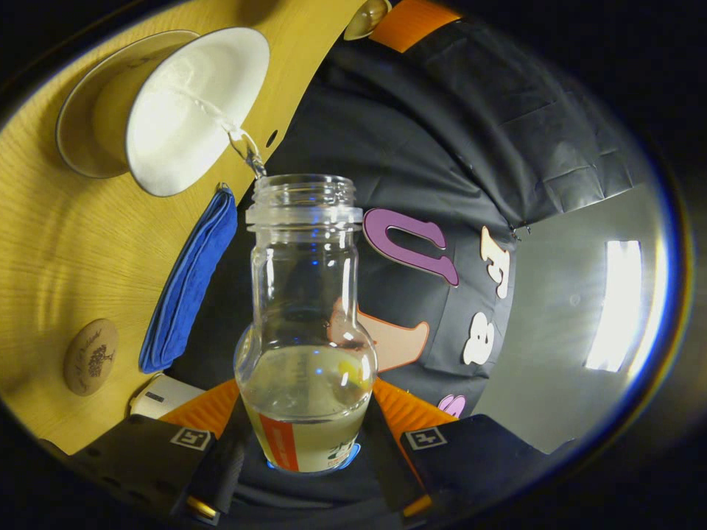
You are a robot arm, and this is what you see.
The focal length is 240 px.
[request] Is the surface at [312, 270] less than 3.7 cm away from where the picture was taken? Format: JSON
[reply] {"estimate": false}
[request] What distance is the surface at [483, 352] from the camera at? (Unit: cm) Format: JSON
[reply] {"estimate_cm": 85.8}
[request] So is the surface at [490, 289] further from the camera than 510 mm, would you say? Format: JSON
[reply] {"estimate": true}
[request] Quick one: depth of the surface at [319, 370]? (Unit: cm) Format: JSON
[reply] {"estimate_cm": 7.8}
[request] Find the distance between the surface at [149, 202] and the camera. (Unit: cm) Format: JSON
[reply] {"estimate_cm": 16.7}
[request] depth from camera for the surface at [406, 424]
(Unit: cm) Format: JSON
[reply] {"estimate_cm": 8.1}
